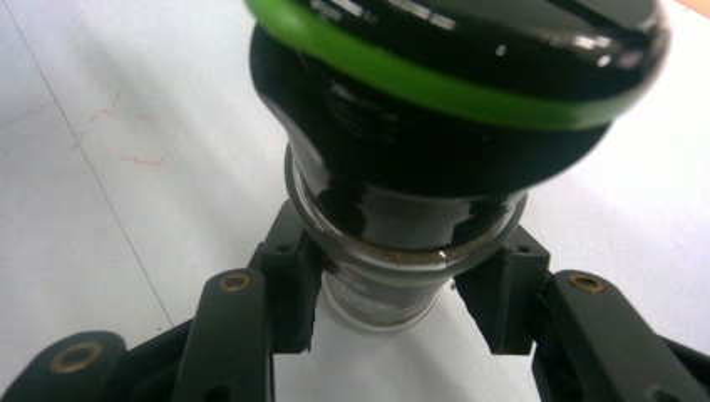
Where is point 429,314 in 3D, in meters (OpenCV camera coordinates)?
(0.026, 0.040, 0.127)

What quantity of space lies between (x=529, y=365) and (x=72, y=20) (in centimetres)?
27.1

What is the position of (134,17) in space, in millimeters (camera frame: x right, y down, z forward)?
(-120, -100, 197)

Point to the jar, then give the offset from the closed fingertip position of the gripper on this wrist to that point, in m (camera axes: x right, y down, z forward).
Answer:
[394, 283], offset (-0.001, 0.009, -0.045)

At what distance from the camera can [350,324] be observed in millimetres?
124

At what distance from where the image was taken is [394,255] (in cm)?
6.2

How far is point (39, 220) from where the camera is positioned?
143 mm

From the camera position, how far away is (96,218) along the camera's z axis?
5.64 inches

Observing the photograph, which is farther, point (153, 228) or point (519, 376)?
point (153, 228)

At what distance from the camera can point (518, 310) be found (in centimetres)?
7.4

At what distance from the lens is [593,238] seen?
0.14m

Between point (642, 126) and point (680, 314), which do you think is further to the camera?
point (642, 126)

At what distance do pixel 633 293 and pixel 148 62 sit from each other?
23.5 centimetres

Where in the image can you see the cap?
(452, 76)

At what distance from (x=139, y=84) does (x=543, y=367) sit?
197 millimetres

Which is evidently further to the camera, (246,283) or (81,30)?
(81,30)

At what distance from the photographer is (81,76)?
0.18m

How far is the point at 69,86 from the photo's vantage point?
0.574 feet

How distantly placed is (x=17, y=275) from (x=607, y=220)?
22.5cm
